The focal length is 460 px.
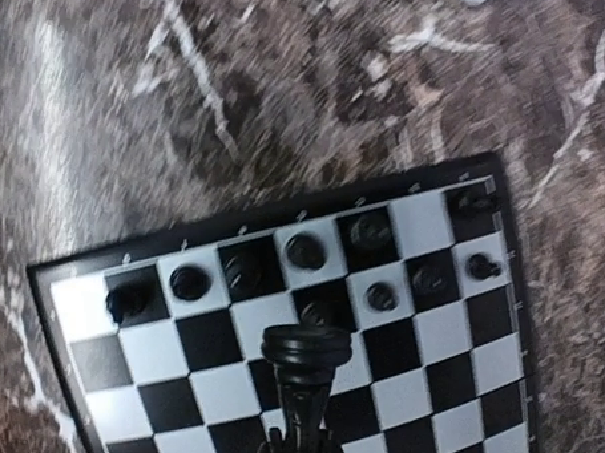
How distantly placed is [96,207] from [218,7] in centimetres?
13.7

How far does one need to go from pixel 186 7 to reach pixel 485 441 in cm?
32.4

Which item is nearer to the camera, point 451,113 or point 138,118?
point 138,118

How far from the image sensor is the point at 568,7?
273 mm

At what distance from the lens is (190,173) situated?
0.246m

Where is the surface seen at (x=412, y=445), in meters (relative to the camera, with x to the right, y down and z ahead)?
(0.066, 0.130, 0.245)

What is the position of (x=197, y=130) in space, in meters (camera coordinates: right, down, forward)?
(-0.058, -0.053, 0.246)

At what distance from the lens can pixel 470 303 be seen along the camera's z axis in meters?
0.248

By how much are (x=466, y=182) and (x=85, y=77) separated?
0.229 m

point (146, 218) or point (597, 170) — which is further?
point (597, 170)

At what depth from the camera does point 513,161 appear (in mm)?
268

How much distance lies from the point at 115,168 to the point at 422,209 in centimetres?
17.2

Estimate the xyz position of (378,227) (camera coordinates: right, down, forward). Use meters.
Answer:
(0.040, 0.001, 0.239)

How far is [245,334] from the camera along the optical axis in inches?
9.18

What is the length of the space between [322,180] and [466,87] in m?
0.110

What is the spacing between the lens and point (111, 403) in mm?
226

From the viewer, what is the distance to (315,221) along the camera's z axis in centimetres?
23.7

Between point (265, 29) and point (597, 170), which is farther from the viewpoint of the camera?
point (597, 170)

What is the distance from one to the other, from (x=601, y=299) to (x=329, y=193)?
0.217m

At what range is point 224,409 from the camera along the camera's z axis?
0.232 m

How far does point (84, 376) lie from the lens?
22.4 cm
